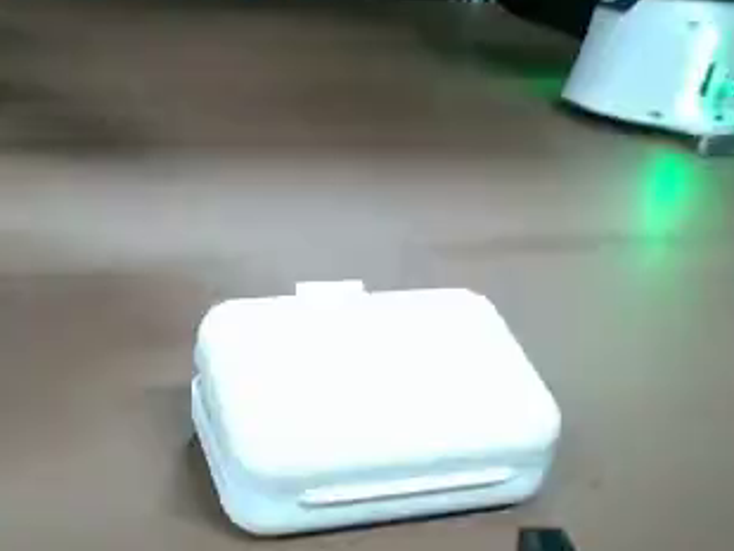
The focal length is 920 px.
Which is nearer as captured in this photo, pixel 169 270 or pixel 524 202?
pixel 169 270

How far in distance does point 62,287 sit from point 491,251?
0.754ft

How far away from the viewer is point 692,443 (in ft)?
1.179

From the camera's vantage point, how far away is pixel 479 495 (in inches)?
11.56

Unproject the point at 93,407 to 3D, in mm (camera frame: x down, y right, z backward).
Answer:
(48, -98, -325)

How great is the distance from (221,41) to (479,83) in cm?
27.3

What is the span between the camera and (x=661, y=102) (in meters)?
0.764

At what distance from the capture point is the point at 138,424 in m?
0.320

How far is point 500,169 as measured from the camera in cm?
65.0

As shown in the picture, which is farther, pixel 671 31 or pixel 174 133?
pixel 671 31

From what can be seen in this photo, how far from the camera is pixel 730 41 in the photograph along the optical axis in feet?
2.483

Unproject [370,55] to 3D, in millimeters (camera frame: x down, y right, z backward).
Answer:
(-233, 3, -968)

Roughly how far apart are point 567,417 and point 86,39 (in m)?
0.695

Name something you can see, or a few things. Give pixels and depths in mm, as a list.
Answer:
- box (372, 400): 281 mm

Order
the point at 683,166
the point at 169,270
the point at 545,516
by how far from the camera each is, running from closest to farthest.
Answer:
1. the point at 545,516
2. the point at 169,270
3. the point at 683,166

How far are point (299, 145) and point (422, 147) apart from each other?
93 mm

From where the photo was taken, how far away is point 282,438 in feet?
0.867

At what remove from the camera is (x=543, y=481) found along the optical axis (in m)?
0.304
